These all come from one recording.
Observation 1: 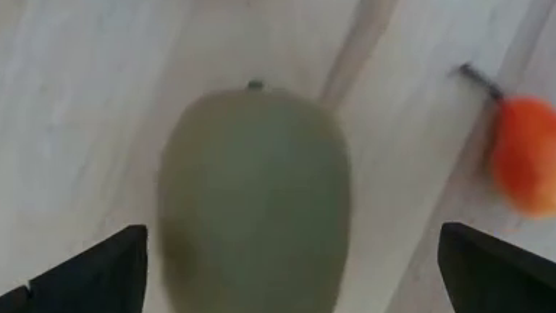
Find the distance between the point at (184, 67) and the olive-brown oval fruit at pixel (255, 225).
62 millimeters or so.
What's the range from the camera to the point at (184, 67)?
138 millimeters from the camera.
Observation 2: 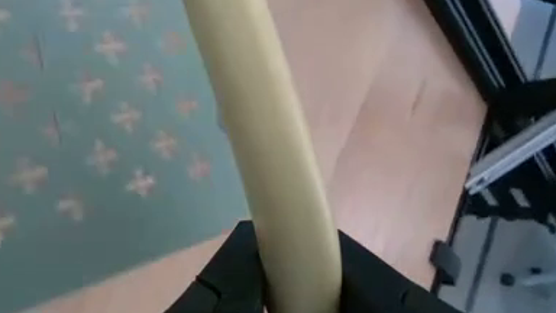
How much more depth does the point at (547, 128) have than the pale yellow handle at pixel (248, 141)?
456 millimeters, approximately.
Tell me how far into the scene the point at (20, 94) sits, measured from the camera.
223 millimeters or so.
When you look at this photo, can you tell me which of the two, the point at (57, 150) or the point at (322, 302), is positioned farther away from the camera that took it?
That's the point at (57, 150).
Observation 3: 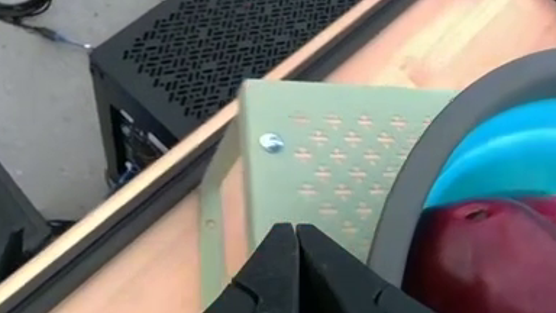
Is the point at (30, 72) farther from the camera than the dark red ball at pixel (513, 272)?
Yes
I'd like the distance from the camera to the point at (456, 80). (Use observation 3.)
Roughly 444 millimeters from the viewpoint.
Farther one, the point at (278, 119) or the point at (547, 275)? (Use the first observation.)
The point at (278, 119), it's more distant.
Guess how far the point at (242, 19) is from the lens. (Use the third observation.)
It's about 740 millimeters away.
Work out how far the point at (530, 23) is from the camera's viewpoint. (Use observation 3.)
Depth: 503 millimeters.
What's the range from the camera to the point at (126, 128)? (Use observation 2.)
260 millimeters from the camera.
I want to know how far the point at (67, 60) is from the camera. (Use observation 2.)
Somewhere near 238 millimeters.
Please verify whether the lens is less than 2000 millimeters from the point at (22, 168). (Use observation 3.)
Yes
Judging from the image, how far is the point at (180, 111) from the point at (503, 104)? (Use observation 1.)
Just about 95 millimeters.
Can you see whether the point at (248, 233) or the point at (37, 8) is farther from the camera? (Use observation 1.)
My answer is the point at (37, 8).
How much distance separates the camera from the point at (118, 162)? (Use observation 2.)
Its depth is about 256 millimeters.
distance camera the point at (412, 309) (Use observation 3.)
The camera is 67 millimeters from the point at (412, 309).
